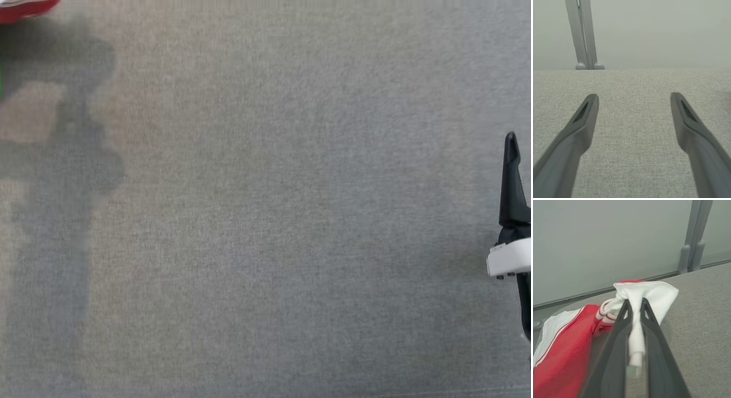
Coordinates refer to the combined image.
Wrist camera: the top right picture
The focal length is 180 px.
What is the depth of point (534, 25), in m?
0.61
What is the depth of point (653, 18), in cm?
59.9
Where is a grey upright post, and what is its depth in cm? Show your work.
Location: (575, 15)
Endpoints: (567, 13), (591, 9)
Span in pixels = √((591 - 567)² + (13 - 9)²) = 24 px
True span ≈ 8.0 cm
Distance = focal length · true span / span in pixels = 180 · 8.0 / 24 = 60.0 cm
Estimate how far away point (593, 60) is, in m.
0.69
